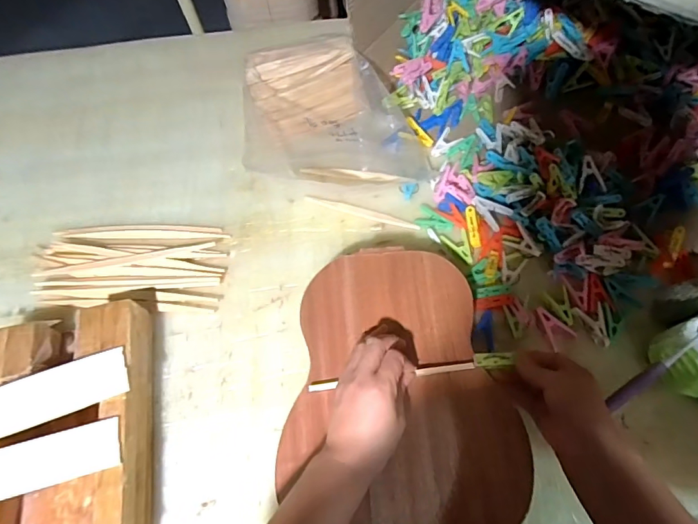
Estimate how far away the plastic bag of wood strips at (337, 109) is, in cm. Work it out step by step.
Edges: (242, 161), (429, 161)
True size ≈ 28.8 cm
Size in pixels = 429 − 242 = 187 px
Focal length ≈ 440 px
Depth = focal length × true size ÷ size in pixels = 440 × 28.8 ÷ 187 = 67.8 cm
